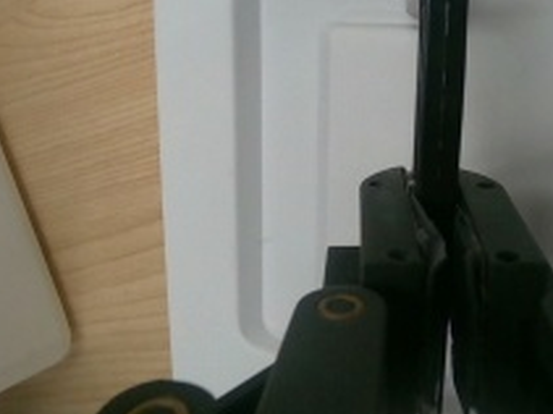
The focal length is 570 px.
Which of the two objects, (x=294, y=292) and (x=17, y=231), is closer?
(x=294, y=292)

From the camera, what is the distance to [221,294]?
0.184 metres

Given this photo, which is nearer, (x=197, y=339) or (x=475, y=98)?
(x=475, y=98)

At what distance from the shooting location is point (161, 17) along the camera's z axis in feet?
0.574

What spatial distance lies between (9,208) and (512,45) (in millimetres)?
242

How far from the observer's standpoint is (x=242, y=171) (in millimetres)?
169

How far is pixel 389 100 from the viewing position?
14.0 centimetres

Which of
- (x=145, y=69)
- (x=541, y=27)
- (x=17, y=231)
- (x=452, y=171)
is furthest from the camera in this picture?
(x=17, y=231)

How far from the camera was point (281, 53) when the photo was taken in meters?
0.156

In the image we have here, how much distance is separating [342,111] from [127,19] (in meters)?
0.116

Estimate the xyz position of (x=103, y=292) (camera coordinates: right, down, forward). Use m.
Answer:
(-0.076, 0.038, 0.276)

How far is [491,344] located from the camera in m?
0.073

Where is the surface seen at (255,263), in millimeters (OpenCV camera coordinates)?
(-5, 17, 177)

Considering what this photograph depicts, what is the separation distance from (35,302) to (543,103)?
24.1 centimetres

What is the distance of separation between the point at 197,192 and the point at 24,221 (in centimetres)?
14.1

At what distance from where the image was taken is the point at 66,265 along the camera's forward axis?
0.289m

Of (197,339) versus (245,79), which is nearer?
(245,79)

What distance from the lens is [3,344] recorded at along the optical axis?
0.871ft

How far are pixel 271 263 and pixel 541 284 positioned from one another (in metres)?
0.111

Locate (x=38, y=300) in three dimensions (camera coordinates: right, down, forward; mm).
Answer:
(-105, 42, 281)

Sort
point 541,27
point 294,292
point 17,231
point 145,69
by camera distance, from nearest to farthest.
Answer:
1. point 541,27
2. point 294,292
3. point 145,69
4. point 17,231

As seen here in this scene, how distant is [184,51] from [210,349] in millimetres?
94

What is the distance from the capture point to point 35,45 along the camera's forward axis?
26.5cm
